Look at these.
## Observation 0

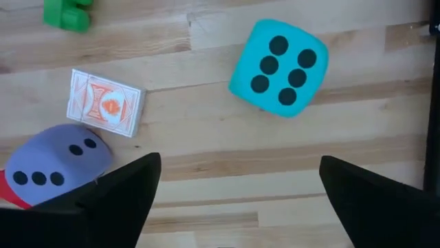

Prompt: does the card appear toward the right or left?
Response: left

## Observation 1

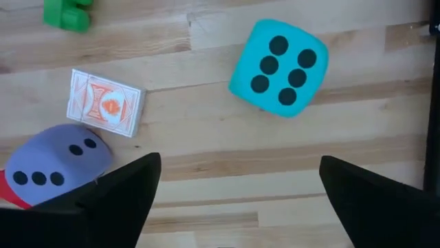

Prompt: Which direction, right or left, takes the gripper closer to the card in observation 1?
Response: left

